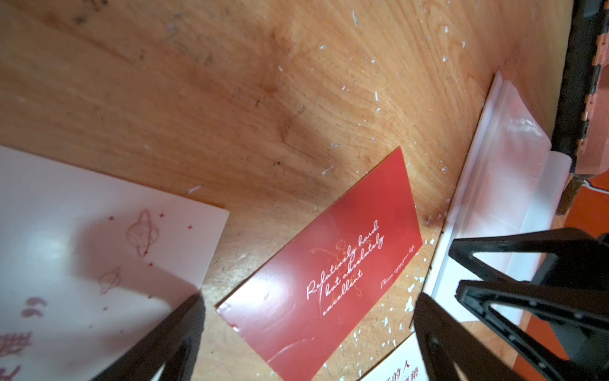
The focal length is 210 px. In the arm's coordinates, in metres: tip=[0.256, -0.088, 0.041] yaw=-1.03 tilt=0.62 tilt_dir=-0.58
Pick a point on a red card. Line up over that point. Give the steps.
Red card: pixel (305, 299)
Going straight down, the gripper lands at: (283, 276)
Gap right in the image ≈ 0.014 m
Gap up in the image ≈ -0.020 m
Image right, in the arm's axes = (cos(yaw), sin(yaw)) = (cos(-1.03), sin(-1.03)) = (0.515, -0.857)
Image up, in the arm's axes = (-sin(yaw), cos(yaw)) = (0.857, 0.515)
Move = gap right * image right + gap up * image up = 0.014 * (0.515, -0.857) + (-0.020) * (0.857, 0.515) = (-0.010, -0.022) m
New position = tip + move = (0.256, -0.088) + (-0.010, -0.022) = (0.246, -0.110) m
Distance to move = sqrt((-0.010)^2 + (-0.022)^2) = 0.024 m
Lined up to begin with (within 0.02 m)? 0.024 >= 0.02, so no
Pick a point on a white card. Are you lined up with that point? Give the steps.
White card: pixel (108, 245)
Going straight down, the gripper lands at: (283, 276)
Gap right in the image ≈ -0.066 m
Gap up in the image ≈ 0.035 m
Image right, in the arm's axes = (cos(yaw), sin(yaw)) = (cos(-1.03), sin(-1.03)) = (0.515, -0.857)
Image up, in the arm's axes = (-sin(yaw), cos(yaw)) = (0.857, 0.515)
Move = gap right * image right + gap up * image up = -0.066 * (0.515, -0.857) + 0.035 * (0.857, 0.515) = (-0.004, 0.075) m
New position = tip + move = (0.256, -0.088) + (-0.004, 0.075) = (0.252, -0.013) m
Distance to move = sqrt((-0.004)^2 + 0.075^2) = 0.075 m
Lined up (within 0.02 m)? 0.075 >= 0.02, so no
